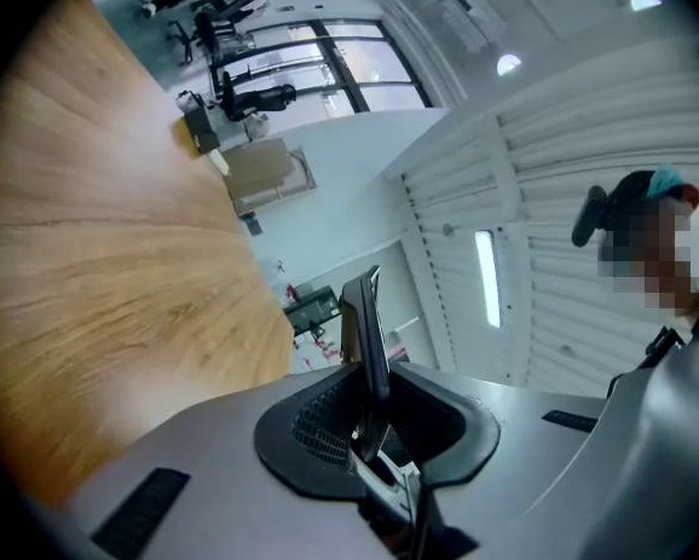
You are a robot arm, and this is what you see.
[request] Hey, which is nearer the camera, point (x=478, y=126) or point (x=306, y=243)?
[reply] Point (x=478, y=126)
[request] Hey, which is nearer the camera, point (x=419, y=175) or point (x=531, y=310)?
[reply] Point (x=531, y=310)
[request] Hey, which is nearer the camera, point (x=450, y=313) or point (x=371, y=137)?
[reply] Point (x=371, y=137)
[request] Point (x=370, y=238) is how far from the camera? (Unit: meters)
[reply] 2.99 m
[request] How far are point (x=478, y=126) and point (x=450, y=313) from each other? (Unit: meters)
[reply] 3.13 m
